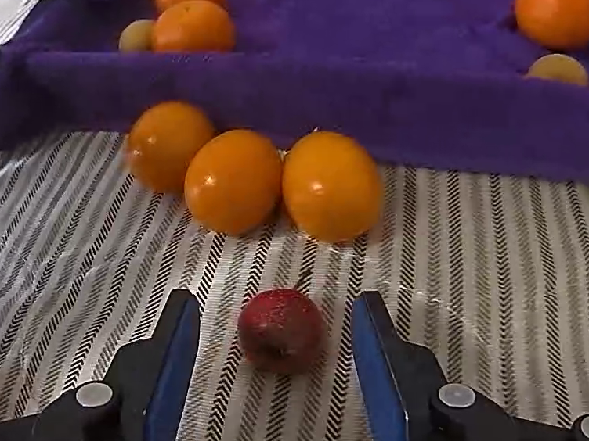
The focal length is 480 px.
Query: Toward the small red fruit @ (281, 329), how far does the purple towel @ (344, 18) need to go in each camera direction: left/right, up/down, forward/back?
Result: left 35 millimetres, down 125 millimetres and back 123 millimetres
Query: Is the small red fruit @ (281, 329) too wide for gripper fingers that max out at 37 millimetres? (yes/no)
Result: no
